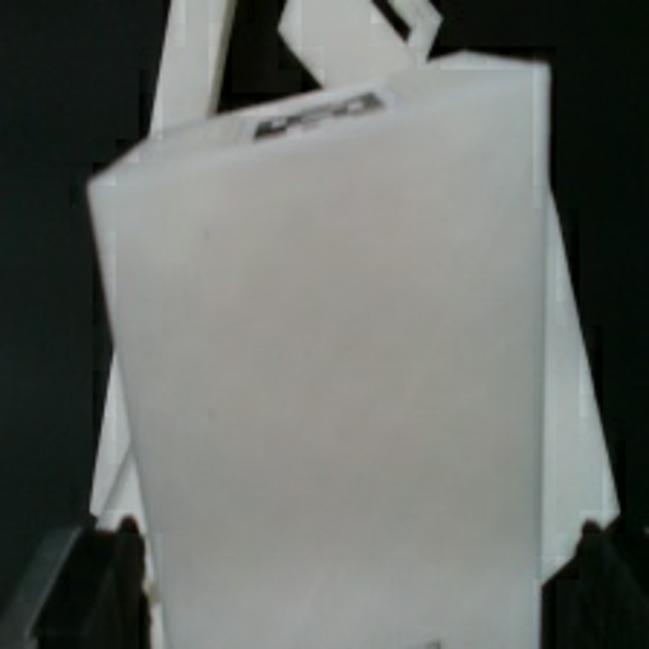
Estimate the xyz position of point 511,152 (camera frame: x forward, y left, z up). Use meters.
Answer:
(0.060, -0.024, 0.012)

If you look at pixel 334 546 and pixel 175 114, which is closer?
pixel 334 546

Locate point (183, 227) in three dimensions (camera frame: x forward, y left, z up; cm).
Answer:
(5.8, 1.9, 0.7)

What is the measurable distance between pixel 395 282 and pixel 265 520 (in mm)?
27

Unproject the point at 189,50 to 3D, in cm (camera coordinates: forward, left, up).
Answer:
(18.5, 5.6, 6.1)

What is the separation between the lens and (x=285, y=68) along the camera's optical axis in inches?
8.20

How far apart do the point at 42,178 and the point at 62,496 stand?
9.5 cm

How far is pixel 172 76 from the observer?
0.188 meters

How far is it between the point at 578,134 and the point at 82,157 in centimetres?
24.0

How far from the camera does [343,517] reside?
0.068 meters

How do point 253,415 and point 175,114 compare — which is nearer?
point 253,415

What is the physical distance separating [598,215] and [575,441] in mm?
163

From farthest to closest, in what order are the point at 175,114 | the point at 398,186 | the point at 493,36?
the point at 493,36 > the point at 175,114 > the point at 398,186

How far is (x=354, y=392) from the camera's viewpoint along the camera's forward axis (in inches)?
2.54

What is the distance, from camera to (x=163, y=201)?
0.189 ft

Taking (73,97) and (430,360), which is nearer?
(430,360)

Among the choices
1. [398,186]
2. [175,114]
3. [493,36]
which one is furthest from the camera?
[493,36]

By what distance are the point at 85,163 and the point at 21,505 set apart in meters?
0.111

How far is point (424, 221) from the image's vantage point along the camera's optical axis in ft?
0.200

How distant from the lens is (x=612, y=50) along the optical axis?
0.738ft

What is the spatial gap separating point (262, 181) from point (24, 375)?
0.223 m

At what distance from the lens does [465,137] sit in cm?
6.0

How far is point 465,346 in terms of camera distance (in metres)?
0.064
